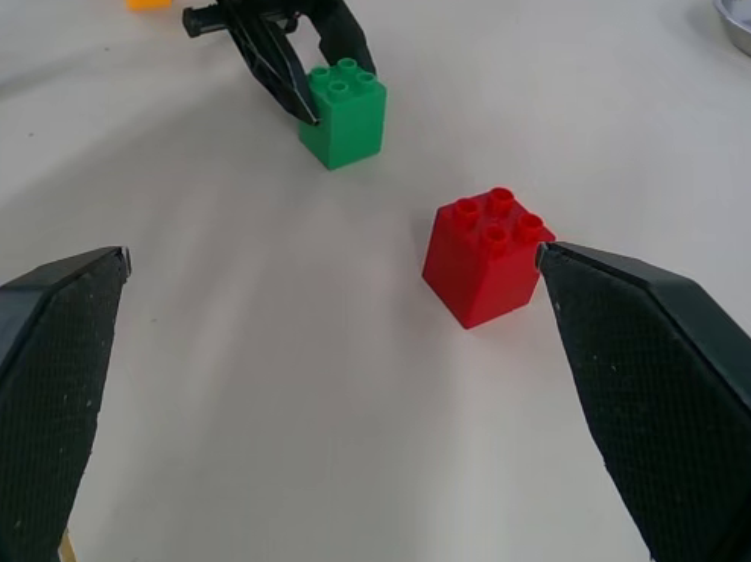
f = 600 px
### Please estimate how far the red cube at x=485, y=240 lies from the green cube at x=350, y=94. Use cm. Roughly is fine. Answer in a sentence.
In the real scene, the red cube at x=485, y=240 and the green cube at x=350, y=94 are separated by 11 centimetres, point to point.

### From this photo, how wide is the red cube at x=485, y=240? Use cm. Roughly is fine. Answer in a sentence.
The true width of the red cube at x=485, y=240 is 5 centimetres.

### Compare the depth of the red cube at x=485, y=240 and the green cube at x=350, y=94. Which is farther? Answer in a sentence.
Between the red cube at x=485, y=240 and the green cube at x=350, y=94, the object deeper in the scene is the green cube.

